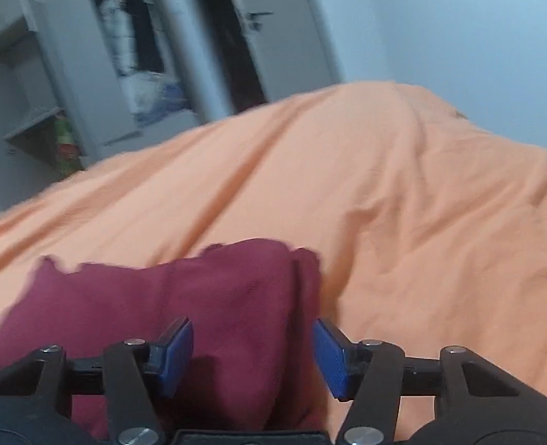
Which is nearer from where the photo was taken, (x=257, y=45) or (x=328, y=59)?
(x=257, y=45)

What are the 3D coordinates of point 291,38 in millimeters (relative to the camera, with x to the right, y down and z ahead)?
(127, -1210, 2327)

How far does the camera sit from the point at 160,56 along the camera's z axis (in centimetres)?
259.9

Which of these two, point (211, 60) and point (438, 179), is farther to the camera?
point (211, 60)

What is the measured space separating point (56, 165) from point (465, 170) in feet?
12.05

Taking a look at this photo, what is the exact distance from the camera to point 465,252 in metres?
0.22

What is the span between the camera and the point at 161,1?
235.1 centimetres

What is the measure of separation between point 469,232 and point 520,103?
1.58 metres

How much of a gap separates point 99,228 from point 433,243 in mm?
456

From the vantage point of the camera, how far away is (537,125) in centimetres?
131.9

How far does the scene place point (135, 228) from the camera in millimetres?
475

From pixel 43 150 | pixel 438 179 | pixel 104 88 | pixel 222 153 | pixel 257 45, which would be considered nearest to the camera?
pixel 438 179

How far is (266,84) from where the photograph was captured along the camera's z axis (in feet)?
7.14

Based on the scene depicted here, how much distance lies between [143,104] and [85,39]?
70.0 centimetres

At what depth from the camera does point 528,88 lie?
127.7cm

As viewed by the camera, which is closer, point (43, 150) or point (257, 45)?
point (257, 45)

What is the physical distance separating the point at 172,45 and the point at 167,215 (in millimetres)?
2451

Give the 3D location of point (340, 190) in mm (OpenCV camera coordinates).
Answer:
(62, -30, 351)

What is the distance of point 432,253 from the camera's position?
0.24m

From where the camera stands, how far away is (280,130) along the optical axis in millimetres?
595

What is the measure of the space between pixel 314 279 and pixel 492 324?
109 mm

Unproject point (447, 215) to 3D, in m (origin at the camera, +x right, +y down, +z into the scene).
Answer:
(0.135, -0.006, 0.276)

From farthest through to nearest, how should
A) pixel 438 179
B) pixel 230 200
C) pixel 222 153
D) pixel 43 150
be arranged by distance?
pixel 43 150 > pixel 222 153 > pixel 230 200 > pixel 438 179
